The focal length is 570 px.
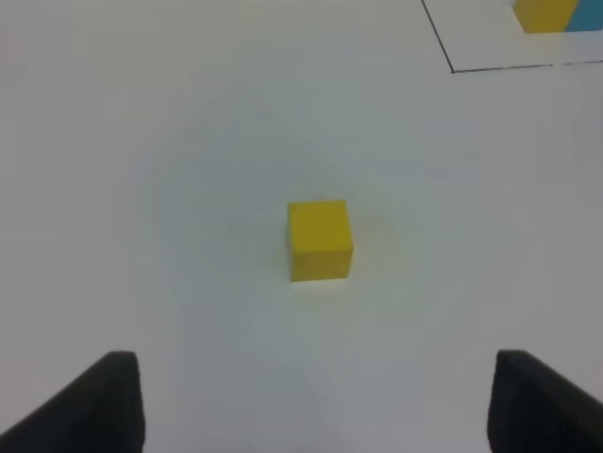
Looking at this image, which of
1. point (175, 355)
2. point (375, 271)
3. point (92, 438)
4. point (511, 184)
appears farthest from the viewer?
point (511, 184)

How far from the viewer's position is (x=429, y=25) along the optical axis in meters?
0.556

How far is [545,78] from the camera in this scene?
52.2cm

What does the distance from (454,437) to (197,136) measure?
28.6cm

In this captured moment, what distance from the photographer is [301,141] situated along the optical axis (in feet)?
1.505

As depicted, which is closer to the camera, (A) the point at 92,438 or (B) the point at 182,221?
(A) the point at 92,438

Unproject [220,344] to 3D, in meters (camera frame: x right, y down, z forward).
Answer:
(-0.053, 0.071, 0.353)

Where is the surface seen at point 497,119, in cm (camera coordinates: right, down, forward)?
(16.2, -9.4, 48.7)

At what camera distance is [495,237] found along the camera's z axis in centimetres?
41.5

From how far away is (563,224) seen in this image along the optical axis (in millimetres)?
426

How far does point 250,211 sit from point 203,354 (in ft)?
0.368

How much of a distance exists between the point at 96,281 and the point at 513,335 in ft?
0.888

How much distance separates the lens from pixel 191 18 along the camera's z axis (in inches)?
21.18

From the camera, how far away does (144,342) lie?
0.350 meters

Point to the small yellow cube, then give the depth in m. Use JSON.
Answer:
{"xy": [320, 241], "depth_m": 0.362}

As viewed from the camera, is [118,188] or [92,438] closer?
[92,438]

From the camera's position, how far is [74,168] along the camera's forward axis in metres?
0.426

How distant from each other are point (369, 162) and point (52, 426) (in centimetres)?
37.7
